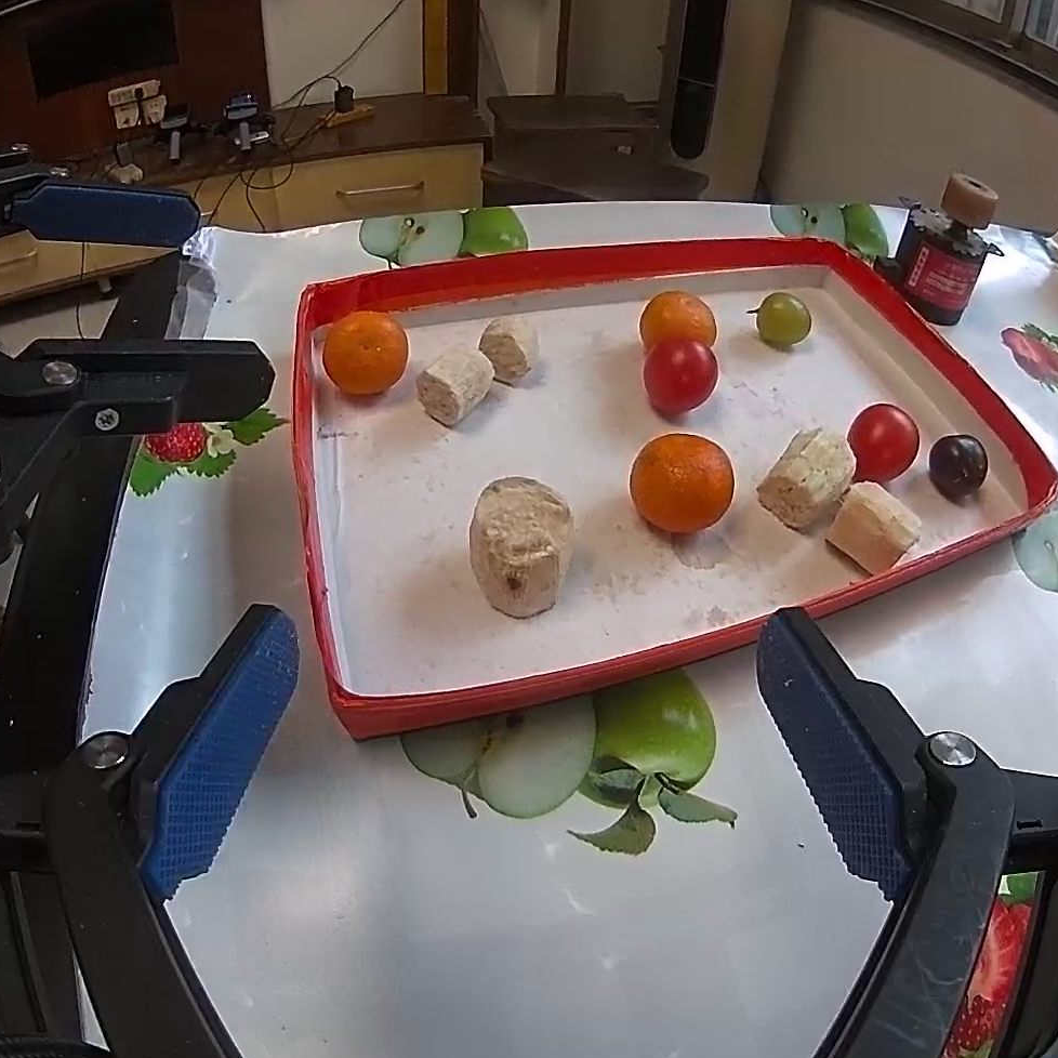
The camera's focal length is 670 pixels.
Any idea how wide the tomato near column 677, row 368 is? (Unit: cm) 3.1 centimeters
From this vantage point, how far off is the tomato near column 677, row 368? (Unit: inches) 10.4 inches
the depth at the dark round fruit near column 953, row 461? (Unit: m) 0.241 meters
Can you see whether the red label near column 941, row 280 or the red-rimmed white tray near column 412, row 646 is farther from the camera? the red label
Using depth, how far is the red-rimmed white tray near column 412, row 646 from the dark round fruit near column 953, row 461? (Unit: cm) 22.8 centimeters
